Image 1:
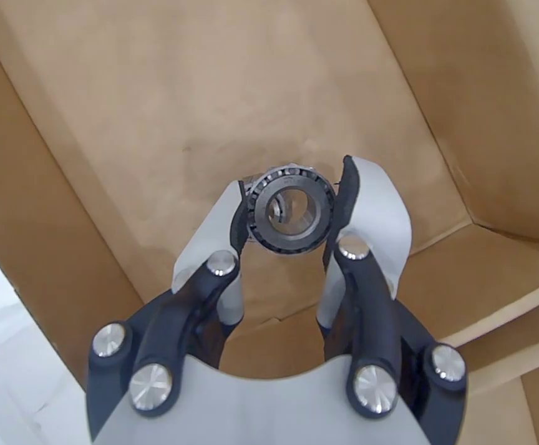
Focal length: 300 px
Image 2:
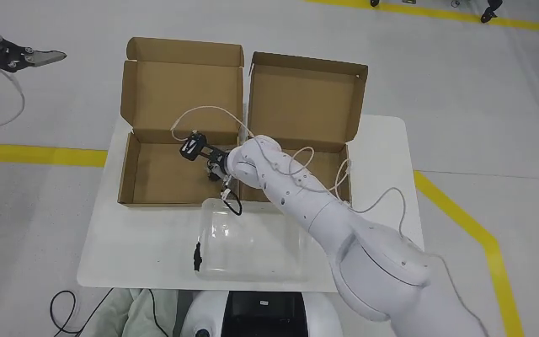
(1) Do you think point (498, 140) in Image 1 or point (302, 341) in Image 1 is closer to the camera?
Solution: point (498, 140) in Image 1
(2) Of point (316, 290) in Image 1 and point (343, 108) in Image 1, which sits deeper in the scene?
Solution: point (316, 290) in Image 1
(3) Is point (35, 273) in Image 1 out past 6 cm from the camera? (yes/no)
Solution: Yes
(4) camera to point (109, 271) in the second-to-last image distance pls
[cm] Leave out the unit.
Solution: 17.7
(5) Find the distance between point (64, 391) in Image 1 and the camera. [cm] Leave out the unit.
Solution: 22.2
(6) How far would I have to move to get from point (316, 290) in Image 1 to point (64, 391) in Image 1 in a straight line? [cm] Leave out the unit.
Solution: 19.6
